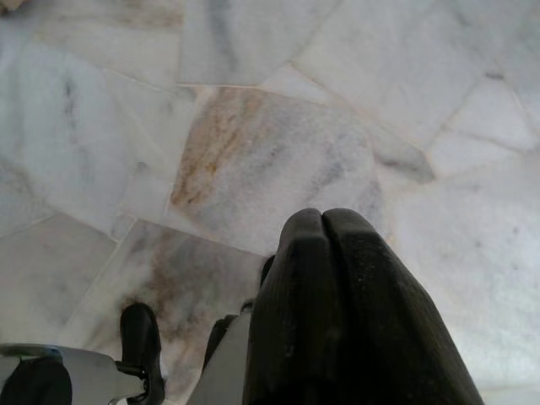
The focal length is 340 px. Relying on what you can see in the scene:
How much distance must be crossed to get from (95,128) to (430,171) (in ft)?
2.259

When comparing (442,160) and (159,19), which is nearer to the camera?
(442,160)

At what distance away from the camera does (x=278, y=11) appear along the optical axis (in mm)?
703

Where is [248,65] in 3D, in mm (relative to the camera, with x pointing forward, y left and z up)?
(697, 43, 280)

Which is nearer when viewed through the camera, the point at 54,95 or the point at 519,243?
the point at 519,243

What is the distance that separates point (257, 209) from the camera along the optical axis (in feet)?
2.185

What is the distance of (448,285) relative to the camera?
629mm

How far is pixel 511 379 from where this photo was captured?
60.8 cm

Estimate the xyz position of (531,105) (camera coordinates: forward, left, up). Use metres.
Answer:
(0.639, -0.496, 0.183)

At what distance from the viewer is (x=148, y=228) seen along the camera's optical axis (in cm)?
68.6

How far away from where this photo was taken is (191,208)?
681mm

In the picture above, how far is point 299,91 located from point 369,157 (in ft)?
0.625

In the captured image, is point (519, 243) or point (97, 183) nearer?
point (519, 243)

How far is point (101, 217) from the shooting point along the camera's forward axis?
2.297 feet

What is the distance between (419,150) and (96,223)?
660 mm

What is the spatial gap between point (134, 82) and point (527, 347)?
36.17 inches

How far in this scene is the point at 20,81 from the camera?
2.553 ft

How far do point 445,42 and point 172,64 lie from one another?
0.555 metres

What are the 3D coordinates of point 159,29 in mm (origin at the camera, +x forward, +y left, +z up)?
(735, 240, 375)

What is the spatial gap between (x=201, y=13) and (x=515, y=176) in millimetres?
709

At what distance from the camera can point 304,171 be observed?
2.176 feet
